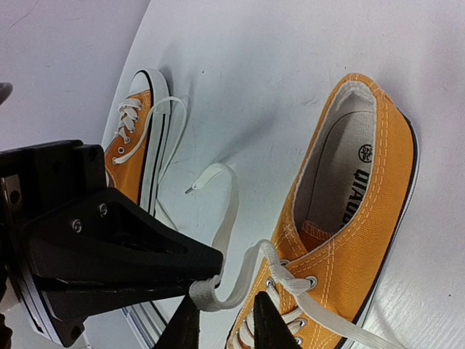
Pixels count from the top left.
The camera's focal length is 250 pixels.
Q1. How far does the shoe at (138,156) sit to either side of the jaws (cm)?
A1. left 12.0

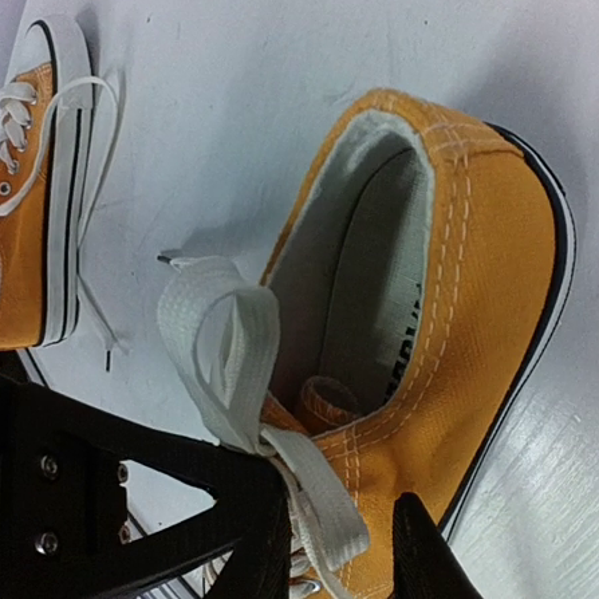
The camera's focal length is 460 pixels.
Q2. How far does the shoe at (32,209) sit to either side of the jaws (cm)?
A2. left 20.9

